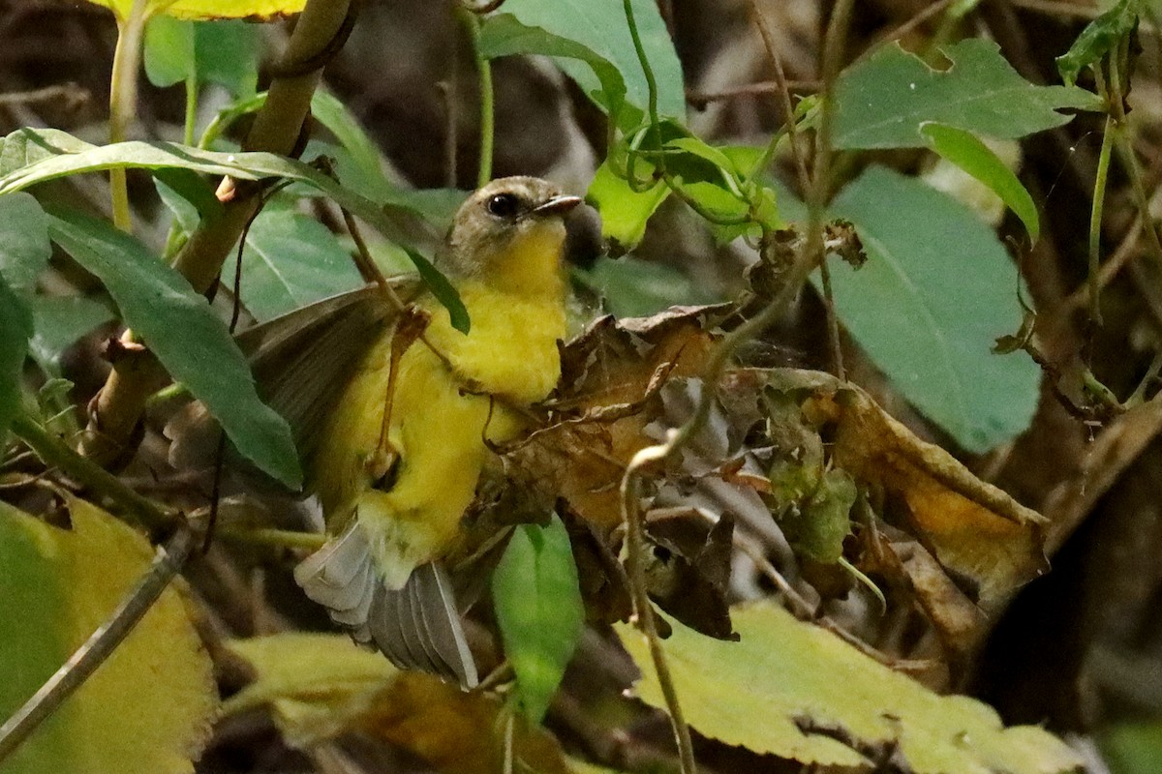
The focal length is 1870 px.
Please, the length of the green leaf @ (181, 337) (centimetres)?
About 5.8 centimetres.

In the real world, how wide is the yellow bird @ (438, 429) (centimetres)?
Probably around 4.6 centimetres.

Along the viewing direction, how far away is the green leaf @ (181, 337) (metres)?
The camera is 0.294 metres from the green leaf @ (181, 337).

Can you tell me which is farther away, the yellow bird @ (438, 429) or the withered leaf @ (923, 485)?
The yellow bird is more distant.

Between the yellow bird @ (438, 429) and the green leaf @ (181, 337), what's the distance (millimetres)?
About 101 millimetres apart.

